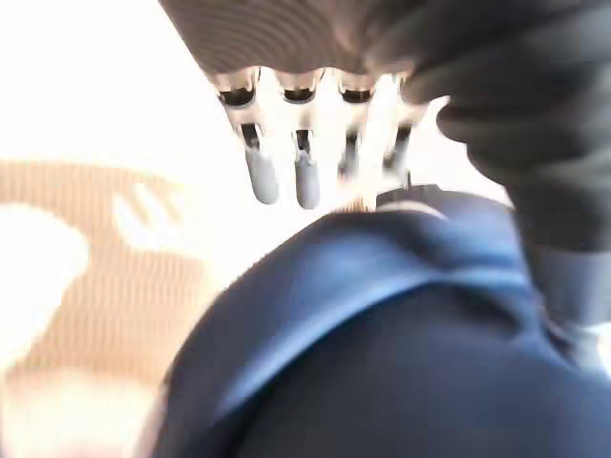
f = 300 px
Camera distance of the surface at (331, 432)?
96 mm.
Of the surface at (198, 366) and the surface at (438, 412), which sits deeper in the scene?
The surface at (198, 366).
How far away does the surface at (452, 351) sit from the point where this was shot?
95 mm.
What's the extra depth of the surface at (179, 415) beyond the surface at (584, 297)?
35 mm.
